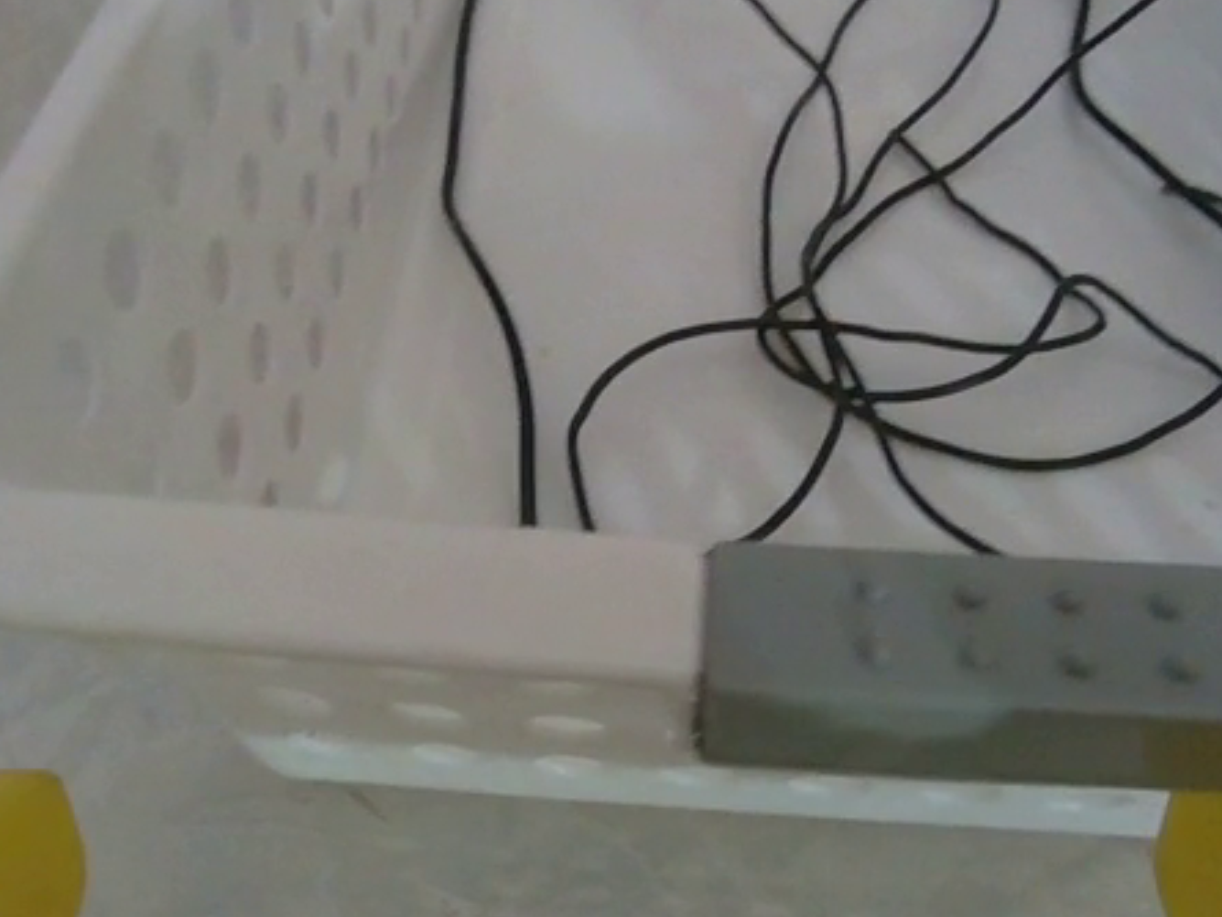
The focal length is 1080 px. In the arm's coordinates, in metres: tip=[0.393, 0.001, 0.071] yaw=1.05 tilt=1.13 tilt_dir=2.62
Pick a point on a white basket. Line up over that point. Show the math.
White basket: pixel (297, 555)
Spot straight below the gripper: (617, 828)
Gap right in the image ≈ -0.022 m
Gap up in the image ≈ 0.008 m
Image right, in the arm's axes = (cos(yaw), sin(yaw)) = (cos(1.05), sin(1.05)) = (0.498, 0.867)
Image up, in the arm's axes = (-sin(yaw), cos(yaw)) = (-0.867, 0.498)
Move = gap right * image right + gap up * image up = -0.022 * (0.498, 0.867) + 0.008 * (-0.867, 0.498) = (-0.018, -0.015) m
New position = tip + move = (0.393, 0.001) + (-0.018, -0.015) = (0.375, -0.014) m
Distance to move = sqrt((-0.018)^2 + (-0.015)^2) = 0.023 m
Lined up before the move (within 0.02 m)? 0.023 >= 0.02, so no
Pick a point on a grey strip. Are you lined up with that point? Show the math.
Grey strip: pixel (1119, 668)
Spot straight below the gripper: (617, 828)
Gap right in the image ≈ 0.031 m
Gap up in the image ≈ 0.000 m
Image right, in the arm's axes = (cos(yaw), sin(yaw)) = (cos(1.05), sin(1.05)) = (0.498, 0.867)
Image up, in the arm's axes = (-sin(yaw), cos(yaw)) = (-0.867, 0.498)
Move = gap right * image right + gap up * image up = 0.031 * (0.498, 0.867) + 0.000 * (-0.867, 0.498) = (0.015, 0.027) m
New position = tip + move = (0.393, 0.001) + (0.015, 0.027) = (0.408, 0.028) m
Distance to move = sqrt(0.015^2 + 0.027^2) = 0.031 m
Lined up (within 0.02 m)? 0.031 >= 0.02, so no
